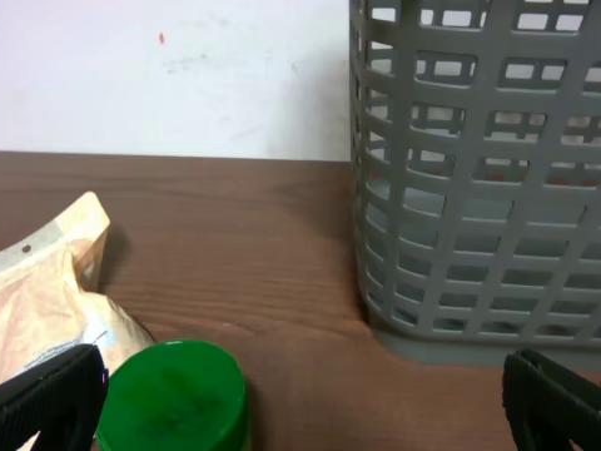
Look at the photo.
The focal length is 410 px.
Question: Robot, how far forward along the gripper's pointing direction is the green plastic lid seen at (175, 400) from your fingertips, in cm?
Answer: 5.6 cm

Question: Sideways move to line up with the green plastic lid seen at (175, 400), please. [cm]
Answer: left 5.7 cm

